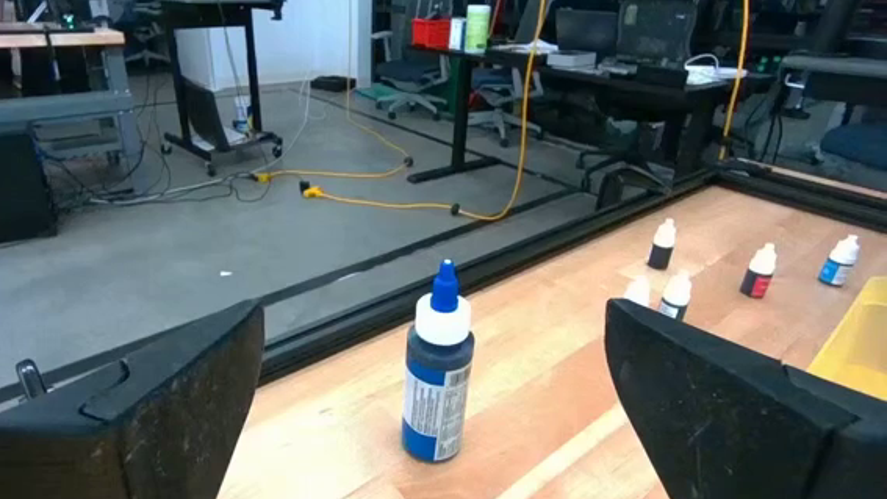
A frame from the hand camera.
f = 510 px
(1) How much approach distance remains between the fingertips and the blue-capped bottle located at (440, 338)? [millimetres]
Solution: 116 mm
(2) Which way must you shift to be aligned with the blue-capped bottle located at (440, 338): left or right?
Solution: right
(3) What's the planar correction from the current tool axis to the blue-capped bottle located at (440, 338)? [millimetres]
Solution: right 13 mm and down 74 mm
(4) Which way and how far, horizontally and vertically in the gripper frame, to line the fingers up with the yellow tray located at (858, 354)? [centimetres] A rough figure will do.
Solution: right 27 cm and down 12 cm
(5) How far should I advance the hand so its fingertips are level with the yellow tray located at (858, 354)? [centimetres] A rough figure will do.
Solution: 17 cm
